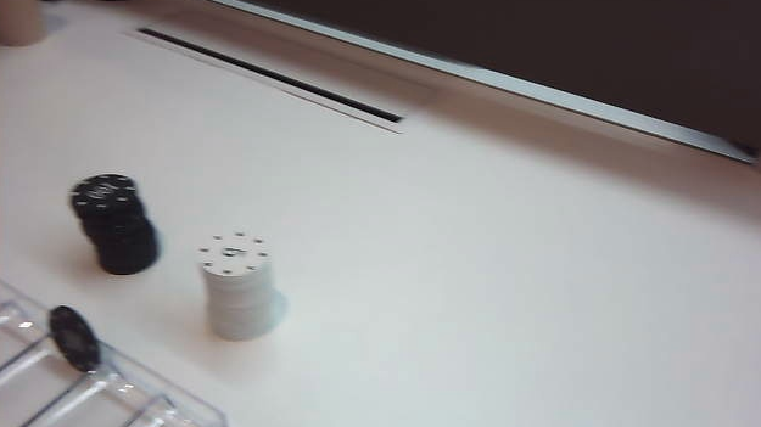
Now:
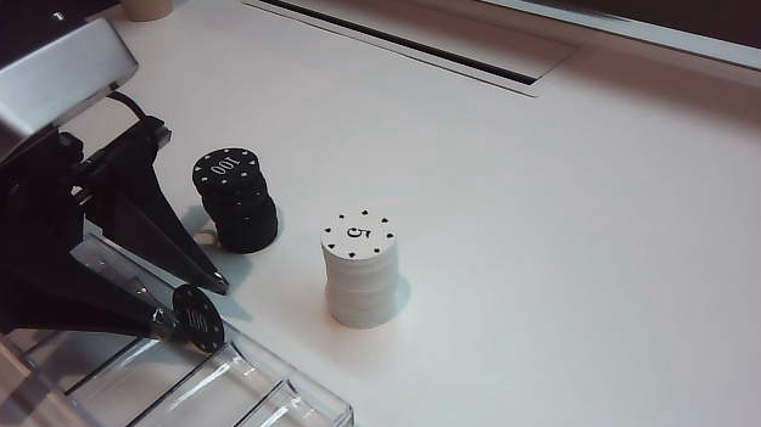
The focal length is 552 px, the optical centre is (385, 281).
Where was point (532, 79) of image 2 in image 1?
[398, 117]
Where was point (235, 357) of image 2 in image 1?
[111, 374]
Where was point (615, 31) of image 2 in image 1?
[469, 76]
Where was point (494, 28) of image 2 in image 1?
[366, 70]
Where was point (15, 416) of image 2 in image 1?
out of view
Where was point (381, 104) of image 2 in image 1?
[260, 135]
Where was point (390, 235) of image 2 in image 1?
[263, 254]
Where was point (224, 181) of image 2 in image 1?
[101, 206]
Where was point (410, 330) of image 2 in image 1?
[285, 341]
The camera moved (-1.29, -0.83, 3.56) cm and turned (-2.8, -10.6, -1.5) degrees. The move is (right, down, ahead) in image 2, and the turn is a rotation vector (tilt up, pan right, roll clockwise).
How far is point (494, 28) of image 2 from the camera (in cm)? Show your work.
Same point in image 1: (366, 70)
Lens distortion: small
Corrected for the turn = (366, 70) rotated by (2.8, 10.6, 1.5) degrees = (476, 37)
Parallax in x = 476 - 494 = -18 px
Pixels from centre = 476 - 385 = 91 px
Depth = (focal length × move right - pixels from centre × move ahead) / parallax = (552 × (-1.29) - 91 × 3.56) / (-18) = (-712.08 - 323.96) / (-18) = -1036.04 / (-18) = 57.6 cm
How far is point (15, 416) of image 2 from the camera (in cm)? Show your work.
Same point in image 1: out of view, so can't triangulate
Estimated depth ≈ 28.0 cm
